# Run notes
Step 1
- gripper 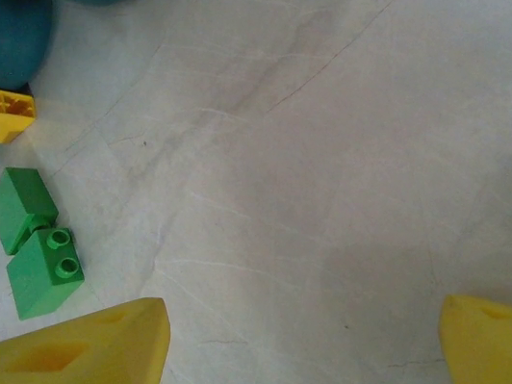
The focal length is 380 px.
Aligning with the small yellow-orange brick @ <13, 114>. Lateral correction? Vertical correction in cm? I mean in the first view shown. left by 16.4 cm / up by 0.8 cm
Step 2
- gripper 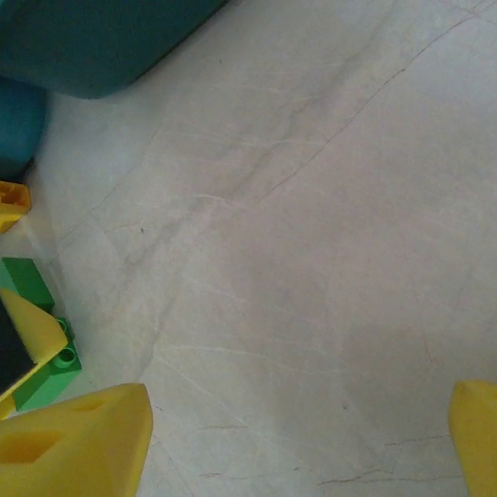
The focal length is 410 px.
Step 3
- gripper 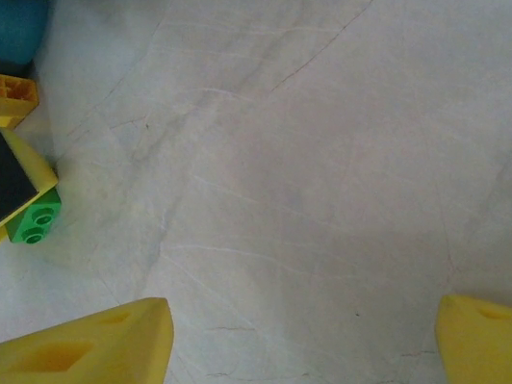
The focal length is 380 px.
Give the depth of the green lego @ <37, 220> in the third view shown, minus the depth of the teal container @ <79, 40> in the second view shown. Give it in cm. 4.5 cm
